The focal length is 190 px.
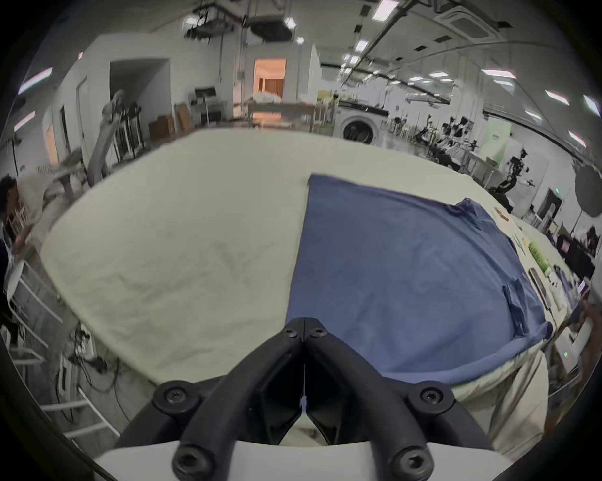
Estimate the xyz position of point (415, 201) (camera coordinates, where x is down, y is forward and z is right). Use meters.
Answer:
(-0.105, 0.428, 0.307)

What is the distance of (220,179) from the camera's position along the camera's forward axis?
42.4 centimetres

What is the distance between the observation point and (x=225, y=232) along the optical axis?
0.929 feet

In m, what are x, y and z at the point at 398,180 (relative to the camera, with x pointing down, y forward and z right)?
(-0.205, 0.552, 0.329)

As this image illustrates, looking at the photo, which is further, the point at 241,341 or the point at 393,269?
the point at 393,269

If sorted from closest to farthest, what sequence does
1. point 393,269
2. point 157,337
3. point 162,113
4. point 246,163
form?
point 157,337 < point 393,269 < point 246,163 < point 162,113

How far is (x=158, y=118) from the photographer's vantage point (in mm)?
3258

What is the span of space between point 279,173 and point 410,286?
15.86 inches

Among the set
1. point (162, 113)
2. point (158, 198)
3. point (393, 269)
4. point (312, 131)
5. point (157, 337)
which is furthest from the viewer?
point (162, 113)

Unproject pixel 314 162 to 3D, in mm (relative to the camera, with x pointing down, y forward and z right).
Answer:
(-253, 566, 44)

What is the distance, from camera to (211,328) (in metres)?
0.171

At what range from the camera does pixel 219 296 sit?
0.660 ft

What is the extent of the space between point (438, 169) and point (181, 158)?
1.289 m

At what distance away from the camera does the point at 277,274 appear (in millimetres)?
235

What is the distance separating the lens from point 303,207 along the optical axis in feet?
1.169

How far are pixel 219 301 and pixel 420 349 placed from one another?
0.248 meters

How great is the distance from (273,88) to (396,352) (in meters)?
7.523

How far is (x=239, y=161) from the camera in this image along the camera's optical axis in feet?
1.714

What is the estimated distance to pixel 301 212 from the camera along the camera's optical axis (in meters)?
0.346

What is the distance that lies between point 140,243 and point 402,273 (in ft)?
1.434

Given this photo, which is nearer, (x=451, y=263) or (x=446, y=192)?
(x=451, y=263)

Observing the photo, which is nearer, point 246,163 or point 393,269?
point 393,269

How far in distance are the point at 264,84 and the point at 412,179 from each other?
283.15 inches
